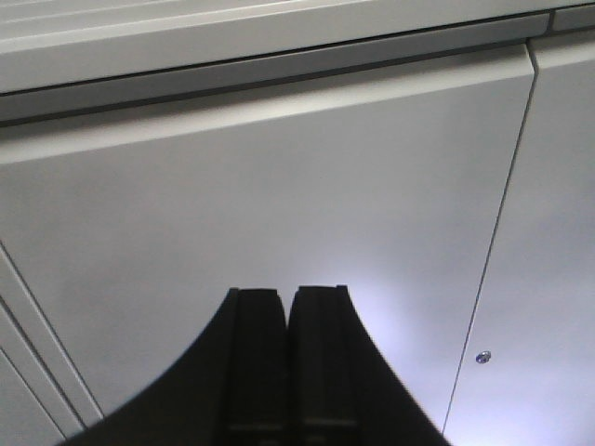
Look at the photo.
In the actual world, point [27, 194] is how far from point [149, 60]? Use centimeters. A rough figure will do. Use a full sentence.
A straight line from point [27, 194] to point [149, 60] would be 13 centimeters long.
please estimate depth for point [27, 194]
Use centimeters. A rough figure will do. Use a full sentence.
From the viewpoint of this photo, point [27, 194] is 32 centimeters away.
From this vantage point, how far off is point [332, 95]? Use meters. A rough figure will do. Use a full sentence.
Along the camera's viewing axis, point [332, 95] is 0.33 meters out.
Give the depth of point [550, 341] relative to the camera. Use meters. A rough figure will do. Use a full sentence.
Along the camera's viewing axis, point [550, 341] is 0.59 meters out.
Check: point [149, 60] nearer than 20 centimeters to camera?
No
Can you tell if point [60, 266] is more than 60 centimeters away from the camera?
No
